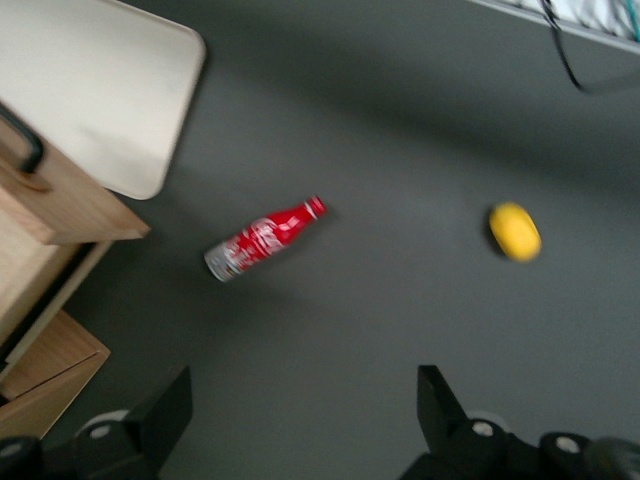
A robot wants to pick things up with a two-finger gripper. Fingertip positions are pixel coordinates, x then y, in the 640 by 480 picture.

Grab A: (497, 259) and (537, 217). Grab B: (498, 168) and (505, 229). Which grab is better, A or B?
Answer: A

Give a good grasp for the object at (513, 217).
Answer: [[484, 239], [538, 223]]

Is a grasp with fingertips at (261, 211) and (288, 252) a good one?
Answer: Yes

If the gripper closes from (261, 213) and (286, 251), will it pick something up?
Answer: Yes

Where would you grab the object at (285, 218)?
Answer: [[255, 215], [280, 256]]

